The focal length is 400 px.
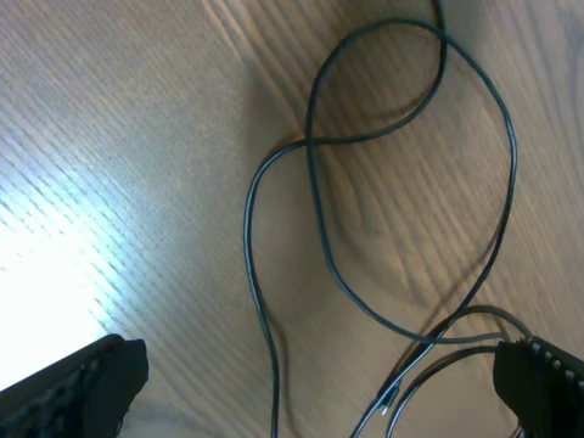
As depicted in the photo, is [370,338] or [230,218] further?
[370,338]

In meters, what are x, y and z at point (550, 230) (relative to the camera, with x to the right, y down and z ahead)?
(0.241, 0.011, 0.348)

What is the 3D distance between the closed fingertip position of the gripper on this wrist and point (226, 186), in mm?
188

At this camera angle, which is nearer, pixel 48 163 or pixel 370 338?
pixel 48 163

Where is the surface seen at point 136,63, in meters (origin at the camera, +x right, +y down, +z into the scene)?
(-0.091, -0.092, 0.241)

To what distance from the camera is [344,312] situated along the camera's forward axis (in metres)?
0.31

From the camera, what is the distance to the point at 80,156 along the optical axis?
24.3 cm

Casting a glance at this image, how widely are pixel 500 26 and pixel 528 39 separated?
0.03 metres

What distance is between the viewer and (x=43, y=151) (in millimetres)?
237

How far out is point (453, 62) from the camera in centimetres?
29.3

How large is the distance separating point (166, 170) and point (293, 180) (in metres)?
0.08

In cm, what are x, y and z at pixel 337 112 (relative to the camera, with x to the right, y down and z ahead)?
(3.3, -7.5, 27.7)

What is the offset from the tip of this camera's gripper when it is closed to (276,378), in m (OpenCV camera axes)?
(-0.018, 0.088, 0.207)

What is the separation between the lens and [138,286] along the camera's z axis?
26.5 cm

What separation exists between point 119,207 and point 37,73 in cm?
8.5

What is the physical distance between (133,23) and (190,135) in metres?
0.07

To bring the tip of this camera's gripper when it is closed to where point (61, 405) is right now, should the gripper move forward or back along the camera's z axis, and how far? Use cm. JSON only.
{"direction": "back", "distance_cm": 2.0}

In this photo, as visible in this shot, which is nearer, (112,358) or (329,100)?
(112,358)

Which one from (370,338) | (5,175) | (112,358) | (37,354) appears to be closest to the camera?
(112,358)

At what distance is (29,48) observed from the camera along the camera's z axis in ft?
0.74

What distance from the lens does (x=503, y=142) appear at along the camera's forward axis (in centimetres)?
31.7

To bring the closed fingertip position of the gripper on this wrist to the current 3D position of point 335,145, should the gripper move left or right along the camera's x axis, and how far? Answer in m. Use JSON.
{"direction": "right", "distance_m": 0.024}

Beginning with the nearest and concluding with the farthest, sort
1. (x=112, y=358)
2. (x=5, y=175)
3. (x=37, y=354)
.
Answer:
(x=112, y=358) → (x=5, y=175) → (x=37, y=354)

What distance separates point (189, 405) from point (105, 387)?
0.737 feet

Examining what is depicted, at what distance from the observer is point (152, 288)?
0.27 meters

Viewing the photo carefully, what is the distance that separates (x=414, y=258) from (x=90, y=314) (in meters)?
0.23

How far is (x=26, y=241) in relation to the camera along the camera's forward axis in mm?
244
